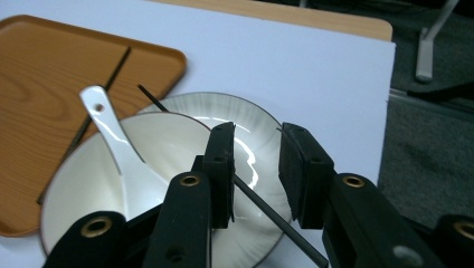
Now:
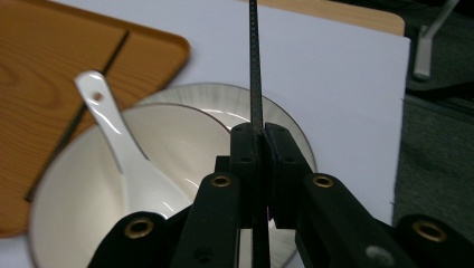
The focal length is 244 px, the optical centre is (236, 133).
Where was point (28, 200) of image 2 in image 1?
[39, 203]
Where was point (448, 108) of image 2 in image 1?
[453, 109]
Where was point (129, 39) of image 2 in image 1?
[130, 55]
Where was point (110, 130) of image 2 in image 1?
[110, 137]
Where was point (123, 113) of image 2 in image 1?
[121, 121]
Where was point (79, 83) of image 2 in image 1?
[83, 96]
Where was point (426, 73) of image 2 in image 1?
[428, 74]
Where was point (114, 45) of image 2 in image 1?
[117, 60]
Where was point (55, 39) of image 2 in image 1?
[64, 57]
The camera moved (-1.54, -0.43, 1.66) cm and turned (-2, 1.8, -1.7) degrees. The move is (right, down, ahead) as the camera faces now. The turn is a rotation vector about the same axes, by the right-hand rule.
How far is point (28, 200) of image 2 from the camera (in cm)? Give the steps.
In image 1: (39, 203)
Lens distortion: small
Corrected for the turn = (39, 203) rotated by (2, -1.8, 1.7) degrees = (26, 190)
Parallax in y = 190 - 200 = -10 px
Pixels from centre = 190 - 133 = 57 px
Depth = (focal length * move down - pixels from centre * move ahead) / parallax = (244 * (-0.43) - 57 * 1.66) / (-10) = (-104.92 - 94.62) / (-10) = -199.54 / (-10) = 20.0 cm
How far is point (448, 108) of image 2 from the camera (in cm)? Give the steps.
In image 1: (453, 109)
Lens distortion: small
Corrected for the turn = (453, 109) rotated by (2, -1.8, 1.7) degrees = (441, 107)
Parallax in x = 441 - 448 = -7 px, too small to triangulate
Estimated depth ≈ 100.6 cm
